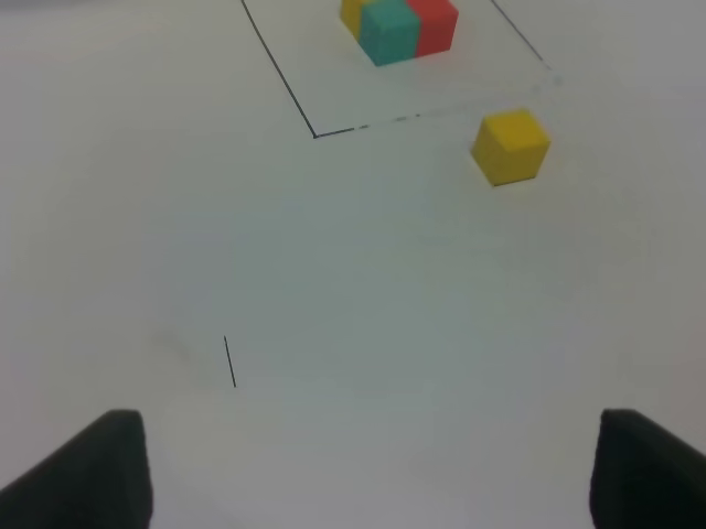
* **estimated 3D distance, the spot at pixel (555, 333) to the spot at pixel (189, 19):** 429 millimetres.
* **the spot at pixel (555, 333) distance to camera:** 449 millimetres.
* **the spot at pixel (494, 128) camera distance:** 507 millimetres.
* **camera proximity the spot at pixel (398, 205) vs the spot at pixel (682, 45):** The spot at pixel (398, 205).
* **the spot at pixel (672, 411)/the spot at pixel (189, 19) farther from lens:** The spot at pixel (189, 19).
* **depth reading for the spot at pixel (635, 401):** 424 millimetres.
